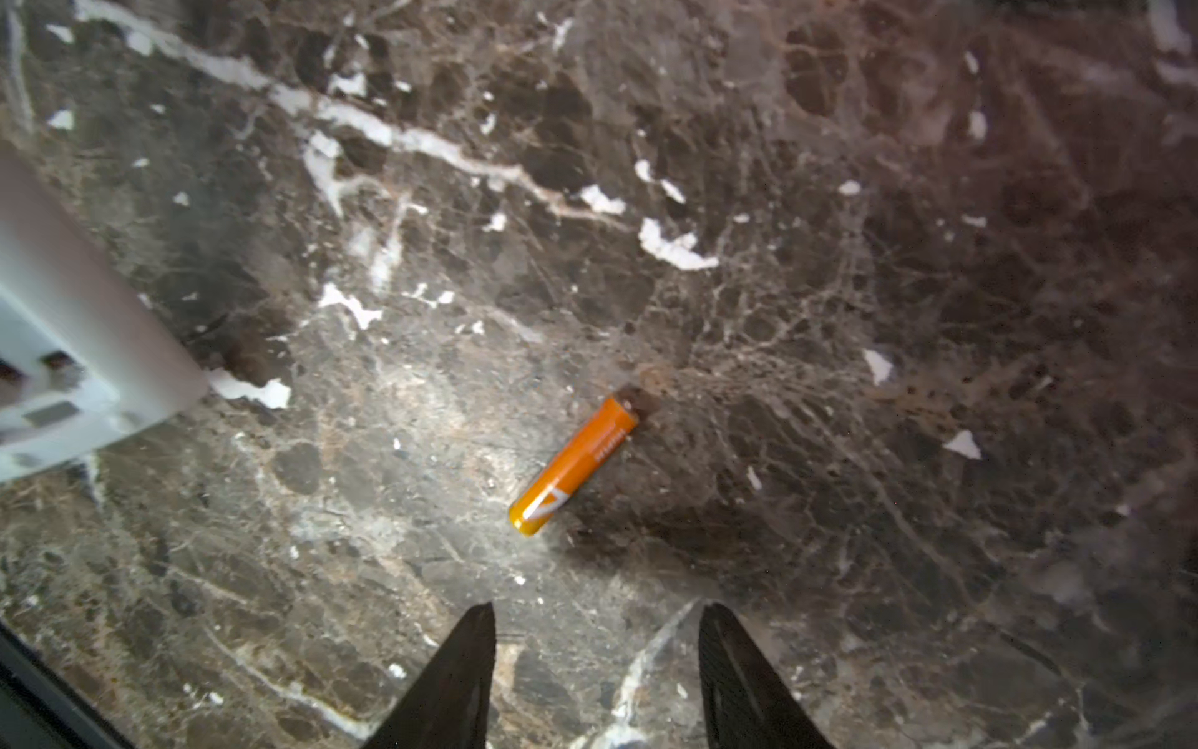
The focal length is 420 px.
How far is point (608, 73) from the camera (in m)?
0.105
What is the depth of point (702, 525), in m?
0.116
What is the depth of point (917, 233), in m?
0.100
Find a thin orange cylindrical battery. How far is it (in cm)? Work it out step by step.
Location: (601, 435)
Edge pixels: (516, 529), (625, 408)
Size in pixels = √((625 - 516)² + (529 - 408)²) = 163 px
Actual size ≈ 4.3 cm
Distance from the camera = focal length × actual size / size in pixels = 420 × 4.3 / 163 = 11.1 cm
